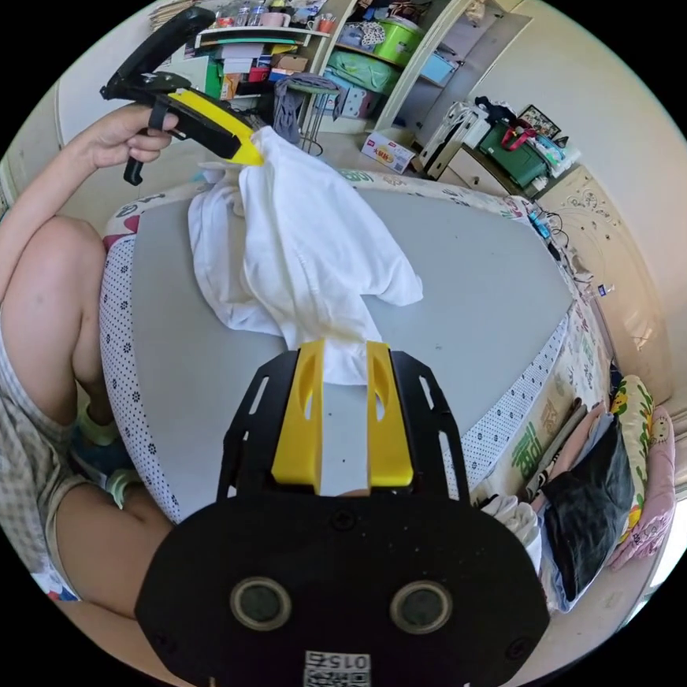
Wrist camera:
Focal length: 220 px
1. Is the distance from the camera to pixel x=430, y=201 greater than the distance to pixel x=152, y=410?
Yes
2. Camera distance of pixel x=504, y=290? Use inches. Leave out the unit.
26.3
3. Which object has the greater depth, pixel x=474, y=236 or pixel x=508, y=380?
pixel x=474, y=236
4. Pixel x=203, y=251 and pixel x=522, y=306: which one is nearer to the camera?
pixel x=203, y=251
